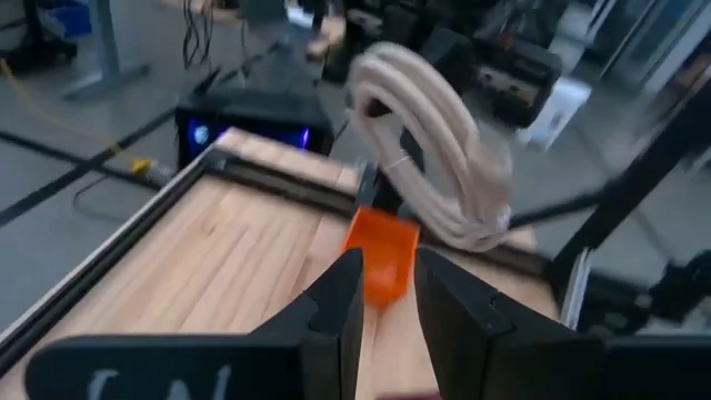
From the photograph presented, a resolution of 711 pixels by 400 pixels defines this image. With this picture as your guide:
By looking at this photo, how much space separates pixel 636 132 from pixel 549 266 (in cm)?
543.3

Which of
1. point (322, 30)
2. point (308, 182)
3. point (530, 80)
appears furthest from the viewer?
point (322, 30)

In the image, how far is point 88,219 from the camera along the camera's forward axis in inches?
62.13

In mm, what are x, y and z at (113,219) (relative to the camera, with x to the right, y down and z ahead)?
(-1107, 73, 1614)

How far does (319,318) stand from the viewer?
0.209ft

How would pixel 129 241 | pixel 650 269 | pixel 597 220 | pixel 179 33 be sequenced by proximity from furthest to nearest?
pixel 179 33, pixel 650 269, pixel 597 220, pixel 129 241

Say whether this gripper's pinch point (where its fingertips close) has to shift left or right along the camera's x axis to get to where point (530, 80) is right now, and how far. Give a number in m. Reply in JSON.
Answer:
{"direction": "right", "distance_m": 0.108}

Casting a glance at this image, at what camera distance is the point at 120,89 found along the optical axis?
2477 millimetres

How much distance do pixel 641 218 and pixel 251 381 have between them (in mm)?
3922

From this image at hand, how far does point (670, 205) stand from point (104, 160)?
4660 millimetres

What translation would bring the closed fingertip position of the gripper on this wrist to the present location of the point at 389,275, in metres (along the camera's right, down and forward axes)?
(0.043, 0.104, 0.509)

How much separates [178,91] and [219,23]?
114.0 centimetres

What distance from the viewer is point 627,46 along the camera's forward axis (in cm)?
452.8

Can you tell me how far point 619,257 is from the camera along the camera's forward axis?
8.254 feet

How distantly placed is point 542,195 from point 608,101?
360.5cm

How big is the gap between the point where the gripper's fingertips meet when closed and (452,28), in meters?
0.218

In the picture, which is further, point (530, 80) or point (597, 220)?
point (597, 220)

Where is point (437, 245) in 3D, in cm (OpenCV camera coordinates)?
(15.7, 8.3, 72.0)

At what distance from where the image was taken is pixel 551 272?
713 millimetres

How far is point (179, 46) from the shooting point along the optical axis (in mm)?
3309

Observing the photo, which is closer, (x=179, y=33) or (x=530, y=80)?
(x=530, y=80)

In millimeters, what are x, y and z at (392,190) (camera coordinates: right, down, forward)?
(62, -23, 657)

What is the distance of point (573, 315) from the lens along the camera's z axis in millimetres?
630

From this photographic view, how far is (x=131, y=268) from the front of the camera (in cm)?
51.3

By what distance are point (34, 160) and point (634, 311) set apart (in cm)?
242.9

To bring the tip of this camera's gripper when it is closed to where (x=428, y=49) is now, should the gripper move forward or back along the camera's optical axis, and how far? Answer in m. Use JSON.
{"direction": "forward", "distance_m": 0.141}

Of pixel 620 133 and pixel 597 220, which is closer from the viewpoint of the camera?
pixel 597 220
